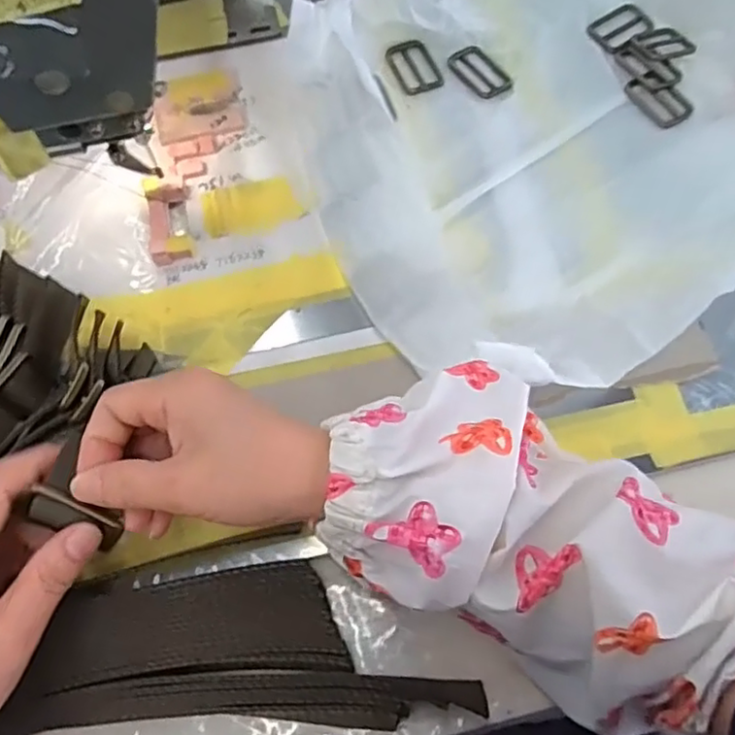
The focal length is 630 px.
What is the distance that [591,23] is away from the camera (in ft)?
1.487

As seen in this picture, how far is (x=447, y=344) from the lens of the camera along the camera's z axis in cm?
34.7

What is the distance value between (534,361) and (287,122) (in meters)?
0.231

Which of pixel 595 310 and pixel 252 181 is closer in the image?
pixel 595 310

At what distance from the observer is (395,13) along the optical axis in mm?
428

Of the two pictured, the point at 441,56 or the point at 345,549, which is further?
the point at 441,56

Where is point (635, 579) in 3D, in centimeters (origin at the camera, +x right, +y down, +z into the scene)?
(10.2, 8.1, 24.2)

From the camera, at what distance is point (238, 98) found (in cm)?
43.8

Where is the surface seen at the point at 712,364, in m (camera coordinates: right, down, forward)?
(0.192, -0.001, 0.356)

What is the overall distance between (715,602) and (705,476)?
12.3 cm

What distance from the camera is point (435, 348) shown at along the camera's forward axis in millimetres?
348

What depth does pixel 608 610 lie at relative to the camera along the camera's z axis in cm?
23.9

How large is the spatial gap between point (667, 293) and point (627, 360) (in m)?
0.045

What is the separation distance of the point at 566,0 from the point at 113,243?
14.14 inches

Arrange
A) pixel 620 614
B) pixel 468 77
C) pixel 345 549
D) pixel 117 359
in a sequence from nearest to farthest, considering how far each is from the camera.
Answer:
1. pixel 620 614
2. pixel 345 549
3. pixel 117 359
4. pixel 468 77

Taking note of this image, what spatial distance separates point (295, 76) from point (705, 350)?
30.7 cm

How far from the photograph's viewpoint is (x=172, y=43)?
45.0 cm

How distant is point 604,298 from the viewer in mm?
364

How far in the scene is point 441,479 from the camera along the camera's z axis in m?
0.245

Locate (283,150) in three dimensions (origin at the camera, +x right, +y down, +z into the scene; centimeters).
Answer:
(-5.5, -14.2, 41.7)

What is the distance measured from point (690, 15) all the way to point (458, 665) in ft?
1.490

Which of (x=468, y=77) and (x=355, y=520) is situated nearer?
(x=355, y=520)

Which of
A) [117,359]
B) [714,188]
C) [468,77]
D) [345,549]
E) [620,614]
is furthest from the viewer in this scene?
[468,77]
